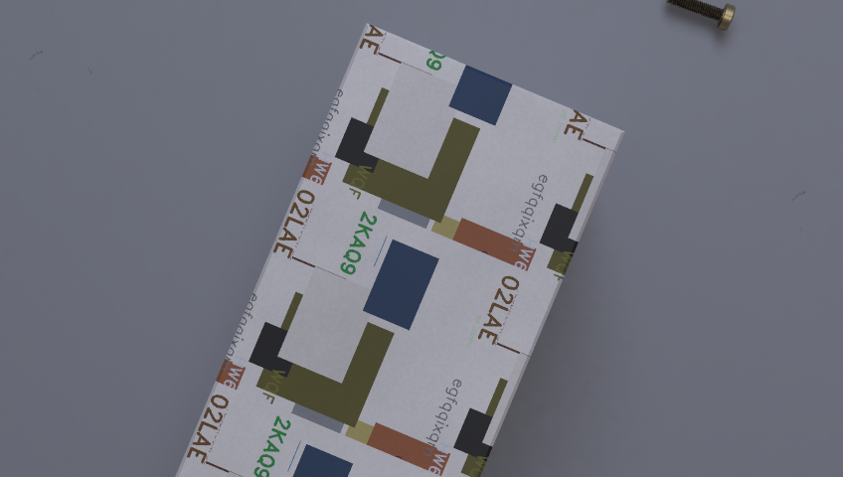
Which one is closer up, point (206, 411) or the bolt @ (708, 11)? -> Point (206, 411)
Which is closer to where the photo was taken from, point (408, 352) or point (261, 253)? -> Point (408, 352)
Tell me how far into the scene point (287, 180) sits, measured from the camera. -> 42.9 cm
